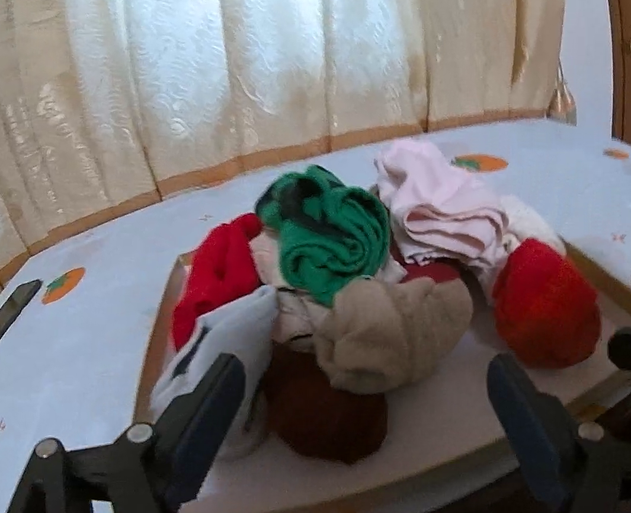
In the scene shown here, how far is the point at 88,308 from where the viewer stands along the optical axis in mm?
349

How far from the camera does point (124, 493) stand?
0.176ft

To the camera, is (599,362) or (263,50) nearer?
(599,362)

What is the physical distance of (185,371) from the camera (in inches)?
5.89

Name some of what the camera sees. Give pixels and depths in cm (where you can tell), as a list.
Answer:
- dark phone [7,316]
- shallow wooden drawer [621,293]: 17.0 cm

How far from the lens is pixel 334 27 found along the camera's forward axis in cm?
50.4

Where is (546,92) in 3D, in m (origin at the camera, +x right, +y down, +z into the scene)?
(0.492, -0.368, 0.616)

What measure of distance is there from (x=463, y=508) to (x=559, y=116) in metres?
0.84

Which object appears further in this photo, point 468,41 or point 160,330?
point 468,41

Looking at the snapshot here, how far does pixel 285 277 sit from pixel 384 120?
51.5 cm

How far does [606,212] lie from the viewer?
0.29 metres

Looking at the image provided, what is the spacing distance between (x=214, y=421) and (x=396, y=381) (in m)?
0.09

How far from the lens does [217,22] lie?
468 mm

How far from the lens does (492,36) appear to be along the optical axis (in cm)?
52.9

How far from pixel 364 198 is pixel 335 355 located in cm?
8.4

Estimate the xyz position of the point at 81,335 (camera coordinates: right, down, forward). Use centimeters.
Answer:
(-24.1, 7.7, 30.7)

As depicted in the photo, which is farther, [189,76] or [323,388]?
[189,76]

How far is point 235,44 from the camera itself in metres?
0.49
